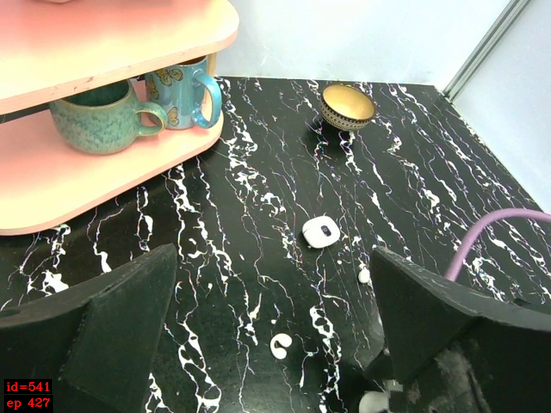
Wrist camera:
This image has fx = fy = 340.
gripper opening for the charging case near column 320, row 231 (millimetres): 53
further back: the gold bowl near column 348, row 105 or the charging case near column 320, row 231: gold bowl
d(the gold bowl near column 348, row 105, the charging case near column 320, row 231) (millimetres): 309
